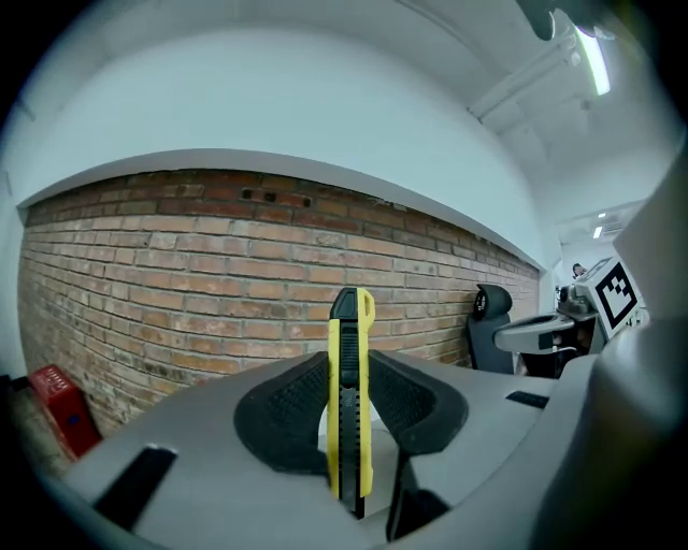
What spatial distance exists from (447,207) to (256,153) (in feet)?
2.105

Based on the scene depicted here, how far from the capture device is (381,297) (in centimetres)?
54.5

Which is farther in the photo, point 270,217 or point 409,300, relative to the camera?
point 409,300

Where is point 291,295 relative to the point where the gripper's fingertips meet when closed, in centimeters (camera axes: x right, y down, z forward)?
(-15.9, 0.7, 34.1)

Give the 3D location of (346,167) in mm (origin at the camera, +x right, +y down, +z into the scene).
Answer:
(6, -289, 385)

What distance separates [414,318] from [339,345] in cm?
55.8

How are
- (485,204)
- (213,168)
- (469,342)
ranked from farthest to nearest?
(485,204) → (469,342) → (213,168)

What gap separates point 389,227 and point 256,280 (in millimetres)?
485

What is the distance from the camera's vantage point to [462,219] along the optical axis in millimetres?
593

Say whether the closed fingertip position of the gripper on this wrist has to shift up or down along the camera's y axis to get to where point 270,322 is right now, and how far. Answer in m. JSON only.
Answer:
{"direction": "down", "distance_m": 0.081}

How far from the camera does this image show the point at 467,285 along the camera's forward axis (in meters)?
0.713

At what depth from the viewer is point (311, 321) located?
46.2cm

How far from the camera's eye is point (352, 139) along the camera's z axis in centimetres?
39.6

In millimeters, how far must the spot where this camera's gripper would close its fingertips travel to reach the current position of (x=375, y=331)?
450

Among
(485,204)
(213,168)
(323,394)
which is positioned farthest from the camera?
(485,204)

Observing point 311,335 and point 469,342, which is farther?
point 469,342

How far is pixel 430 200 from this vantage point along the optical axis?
0.493 meters

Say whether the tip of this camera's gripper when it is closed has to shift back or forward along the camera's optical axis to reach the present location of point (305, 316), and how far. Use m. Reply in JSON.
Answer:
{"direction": "forward", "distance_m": 0.349}

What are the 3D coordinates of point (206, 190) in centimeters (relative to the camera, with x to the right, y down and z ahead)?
(-42.9, -26.4, 38.2)

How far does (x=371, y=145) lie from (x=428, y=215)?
39.8 centimetres

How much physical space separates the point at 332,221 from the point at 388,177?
219mm

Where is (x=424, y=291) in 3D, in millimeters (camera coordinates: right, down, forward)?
(318, 66, 609)

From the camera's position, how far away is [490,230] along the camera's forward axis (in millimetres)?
629

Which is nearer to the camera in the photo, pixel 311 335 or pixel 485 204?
pixel 311 335

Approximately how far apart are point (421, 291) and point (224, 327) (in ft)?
2.247

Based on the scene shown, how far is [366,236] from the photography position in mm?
544

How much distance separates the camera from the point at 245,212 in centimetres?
42.2
